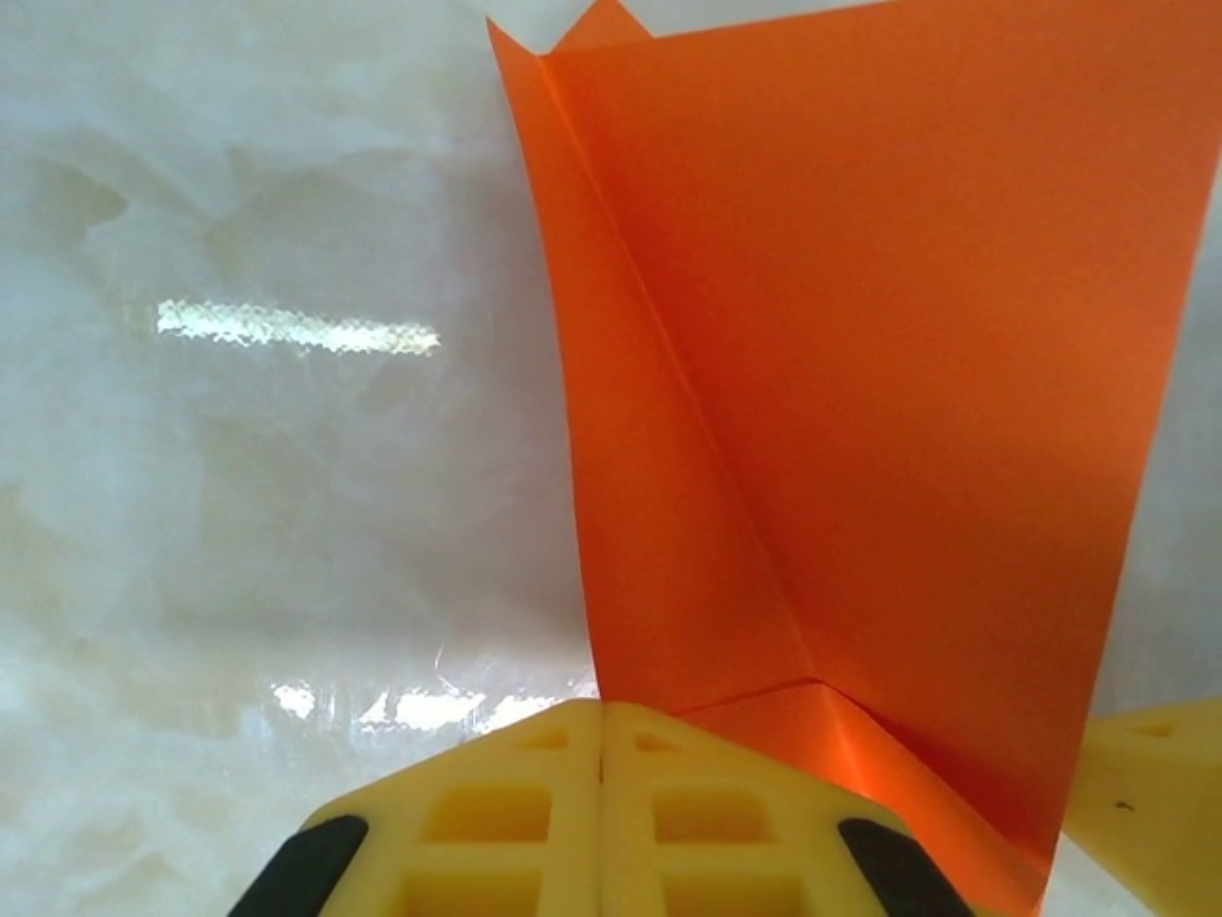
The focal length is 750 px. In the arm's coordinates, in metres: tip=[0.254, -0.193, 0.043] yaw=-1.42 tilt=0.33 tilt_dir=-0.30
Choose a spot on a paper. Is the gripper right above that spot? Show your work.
Paper: pixel (879, 383)
Where the gripper would land: (580, 655)
Error right in the image ≈ 0.036 m
Error up in the image ≈ 0.044 m
Image right, in the arm's axes = (cos(yaw), sin(yaw)) = (cos(-1.42), sin(-1.42)) = (0.150, -0.989)
Image up, in the arm's axes = (-sin(yaw), cos(yaw)) = (0.989, 0.150)
Move = error right * image right + error up * image up = 0.036 * (0.150, -0.989) + 0.044 * (0.989, 0.150) = (0.049, -0.029) m
Goal = tip + move = (0.254, -0.193) + (0.049, -0.029) = (0.303, -0.222) m
Length of the move = sqrt(0.049^2 + (-0.029)^2) = 0.057 m
Lined up (within 0.02 m)? 0.057 >= 0.02, so no
